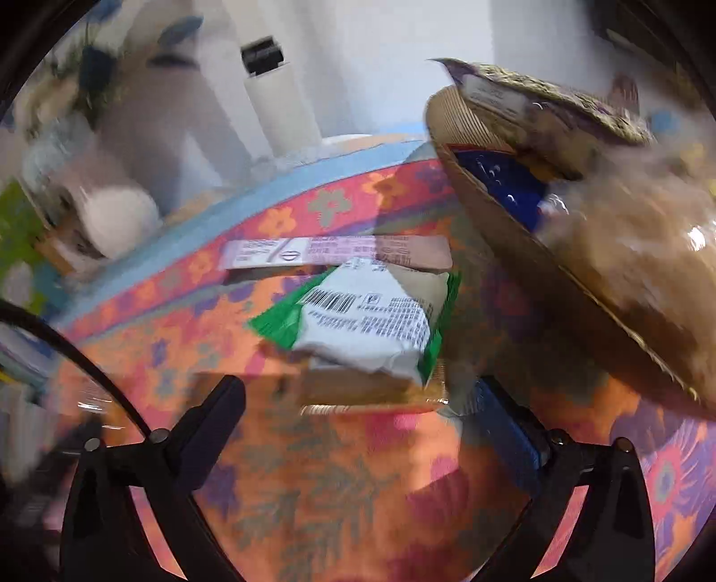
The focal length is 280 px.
### which one closer to camera, the point at (177, 165) or the point at (306, 121)?
The point at (306, 121).

### which one closer to camera, the point at (370, 175) or the point at (193, 181)?
The point at (370, 175).

### which one closer to camera, the point at (440, 276) or the point at (227, 220)?
The point at (440, 276).

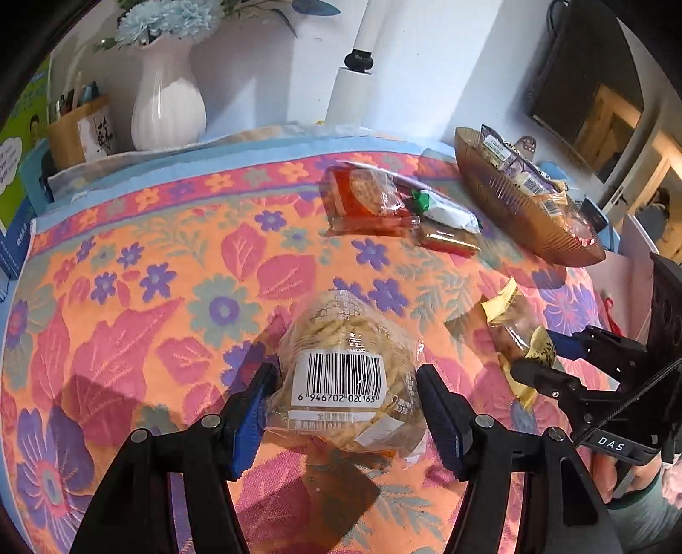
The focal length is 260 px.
### which one closer to camera, the point at (435, 464) or the point at (320, 323)?
The point at (320, 323).

### which one closer to camera, the point at (524, 203) or the point at (318, 138)?
The point at (524, 203).

### which one closer to camera, the point at (509, 235) or the point at (548, 319)?
The point at (548, 319).

